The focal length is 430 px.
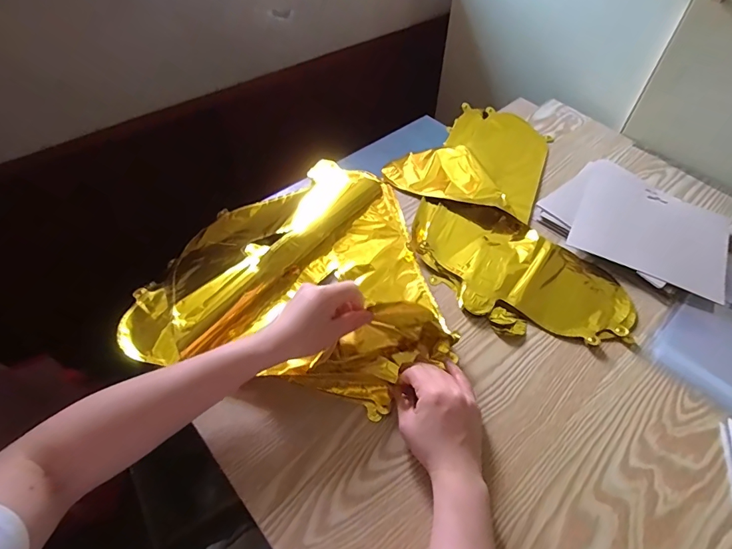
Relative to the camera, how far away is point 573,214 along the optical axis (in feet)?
2.03

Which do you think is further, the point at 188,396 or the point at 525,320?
the point at 525,320

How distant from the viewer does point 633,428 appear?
0.45 m

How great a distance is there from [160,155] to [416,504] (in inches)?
38.62

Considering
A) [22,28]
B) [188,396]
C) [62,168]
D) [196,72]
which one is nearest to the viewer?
[188,396]

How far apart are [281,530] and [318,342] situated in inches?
6.66

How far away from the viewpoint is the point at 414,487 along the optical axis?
1.355 feet

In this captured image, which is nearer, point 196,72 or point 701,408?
point 701,408

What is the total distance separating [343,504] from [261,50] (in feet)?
3.46

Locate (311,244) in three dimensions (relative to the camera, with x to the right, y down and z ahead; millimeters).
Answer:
(-72, -40, 577)

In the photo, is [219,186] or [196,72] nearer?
[196,72]

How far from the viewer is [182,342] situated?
0.48 metres

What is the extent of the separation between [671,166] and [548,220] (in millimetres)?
272

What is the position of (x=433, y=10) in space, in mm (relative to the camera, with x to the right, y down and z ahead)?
(178, -694, 1146)

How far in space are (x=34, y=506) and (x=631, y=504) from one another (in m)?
0.50

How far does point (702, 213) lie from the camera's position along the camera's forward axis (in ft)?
2.10

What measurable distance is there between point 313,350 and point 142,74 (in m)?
0.84

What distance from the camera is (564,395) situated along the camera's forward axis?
472mm

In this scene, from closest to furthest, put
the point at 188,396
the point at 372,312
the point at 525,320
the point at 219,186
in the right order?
the point at 188,396 → the point at 372,312 → the point at 525,320 → the point at 219,186

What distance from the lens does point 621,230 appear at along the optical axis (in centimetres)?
60.9

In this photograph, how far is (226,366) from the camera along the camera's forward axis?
39.5 centimetres

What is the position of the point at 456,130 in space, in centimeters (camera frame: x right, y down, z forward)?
(15.5, -24.7, 74.6)

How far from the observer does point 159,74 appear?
0.97 metres
